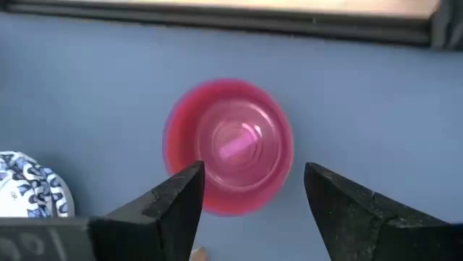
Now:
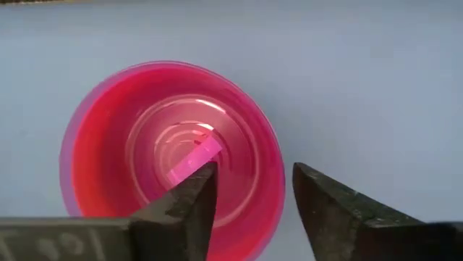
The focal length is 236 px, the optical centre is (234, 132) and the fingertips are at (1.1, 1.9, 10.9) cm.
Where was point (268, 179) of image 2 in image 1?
[283, 166]
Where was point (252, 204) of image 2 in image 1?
[269, 181]
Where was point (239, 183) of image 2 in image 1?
[265, 164]
